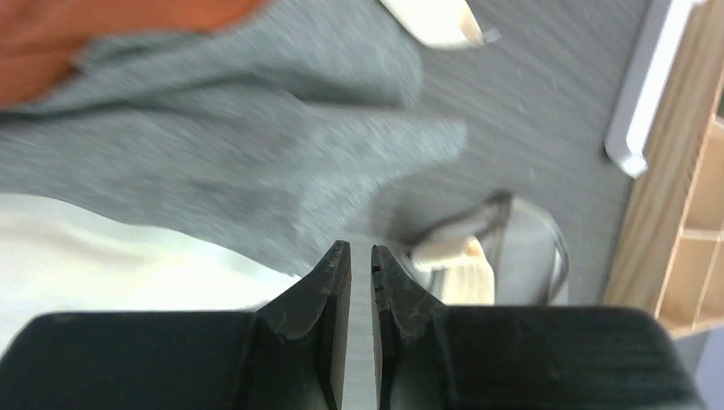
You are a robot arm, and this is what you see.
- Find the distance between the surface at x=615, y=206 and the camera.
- about 38.5 centimeters
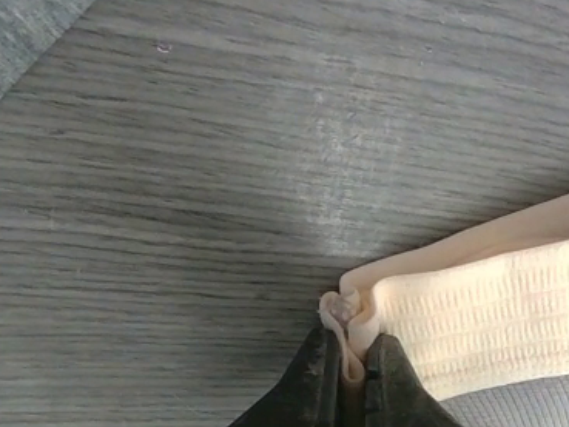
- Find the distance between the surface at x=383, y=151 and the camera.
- about 13.5 centimeters
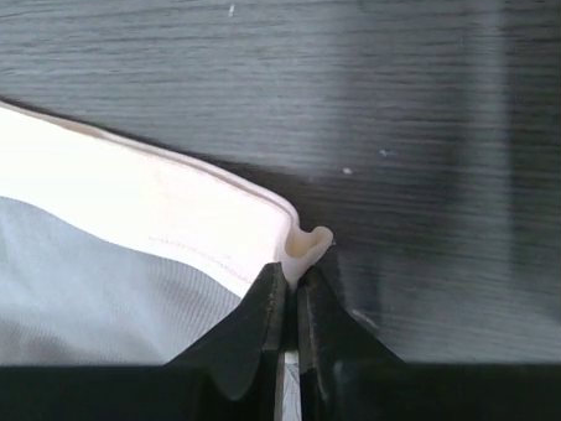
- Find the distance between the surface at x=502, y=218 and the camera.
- about 13.5 centimeters
